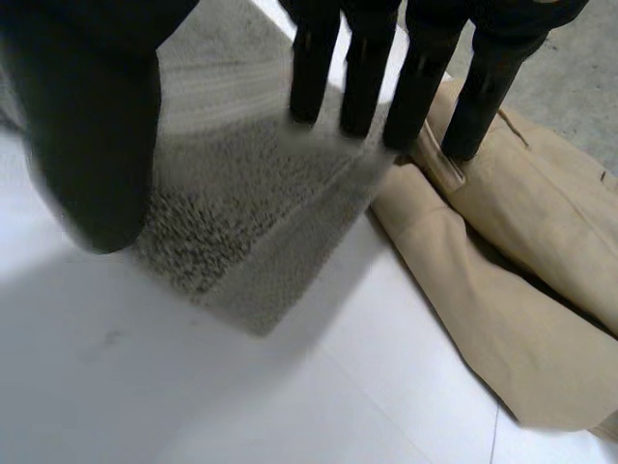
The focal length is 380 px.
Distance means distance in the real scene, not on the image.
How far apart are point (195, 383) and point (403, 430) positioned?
0.081 meters

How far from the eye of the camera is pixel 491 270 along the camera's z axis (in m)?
0.199

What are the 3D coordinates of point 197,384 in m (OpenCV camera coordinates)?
(-0.032, 0.045, 0.110)

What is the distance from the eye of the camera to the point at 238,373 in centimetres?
11.9

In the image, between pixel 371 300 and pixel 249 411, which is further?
pixel 371 300

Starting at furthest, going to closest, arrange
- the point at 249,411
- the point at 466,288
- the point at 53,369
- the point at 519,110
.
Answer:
the point at 519,110 → the point at 466,288 → the point at 249,411 → the point at 53,369

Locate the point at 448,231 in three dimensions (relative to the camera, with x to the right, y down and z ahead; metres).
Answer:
(0.075, 0.001, 0.200)

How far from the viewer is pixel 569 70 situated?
0.500 m

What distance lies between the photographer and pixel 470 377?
0.580ft

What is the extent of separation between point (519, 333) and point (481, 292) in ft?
0.080

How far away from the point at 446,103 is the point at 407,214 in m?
0.068

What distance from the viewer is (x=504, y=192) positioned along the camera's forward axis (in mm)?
195

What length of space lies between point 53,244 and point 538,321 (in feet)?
0.660

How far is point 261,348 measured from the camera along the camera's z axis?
12.8 centimetres

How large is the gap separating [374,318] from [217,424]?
0.270 feet

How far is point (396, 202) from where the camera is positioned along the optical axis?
0.196 meters

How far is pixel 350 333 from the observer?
0.153 m

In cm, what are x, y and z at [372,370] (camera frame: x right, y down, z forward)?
(2.6, 5.6, 14.9)

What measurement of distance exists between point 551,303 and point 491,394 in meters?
0.054

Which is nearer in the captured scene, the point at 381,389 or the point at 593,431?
the point at 381,389

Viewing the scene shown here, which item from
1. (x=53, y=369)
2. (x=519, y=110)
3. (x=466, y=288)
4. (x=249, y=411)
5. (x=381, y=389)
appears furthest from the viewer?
(x=519, y=110)

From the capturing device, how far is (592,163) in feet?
0.989

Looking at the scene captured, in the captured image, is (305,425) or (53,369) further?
(305,425)
